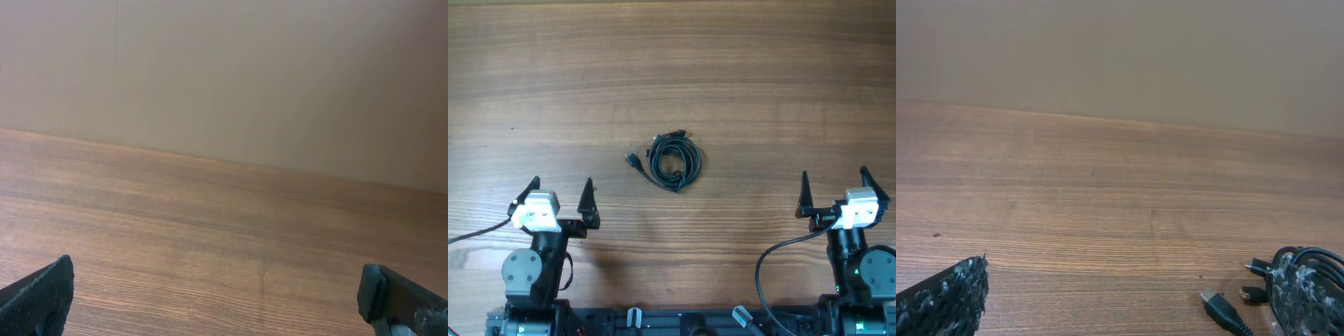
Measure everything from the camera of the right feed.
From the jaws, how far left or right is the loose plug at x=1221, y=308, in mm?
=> right by 75 millimeters
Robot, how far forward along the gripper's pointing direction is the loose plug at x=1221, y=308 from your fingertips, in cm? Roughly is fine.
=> 11 centimeters
